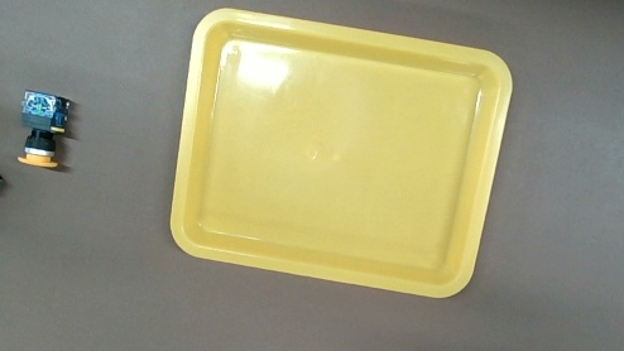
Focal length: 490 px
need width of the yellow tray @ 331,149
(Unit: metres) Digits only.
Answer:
0.334
